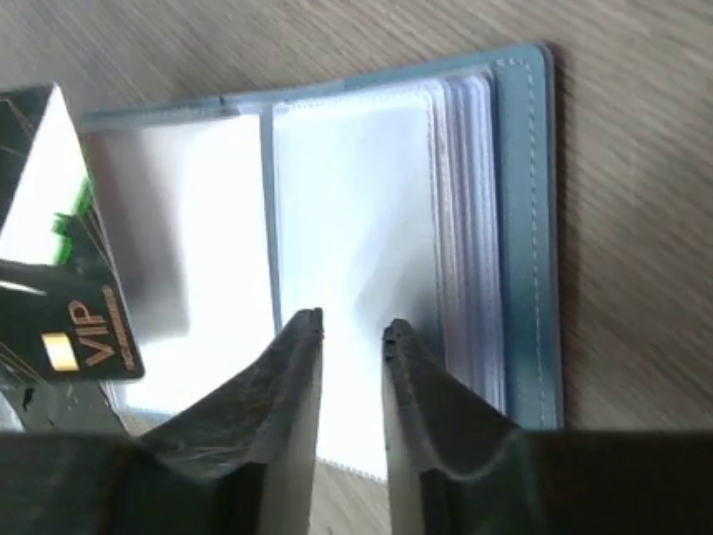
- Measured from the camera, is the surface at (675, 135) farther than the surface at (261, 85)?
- no
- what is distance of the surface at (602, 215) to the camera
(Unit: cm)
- 13 centimeters
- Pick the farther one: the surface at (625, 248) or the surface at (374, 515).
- the surface at (374, 515)
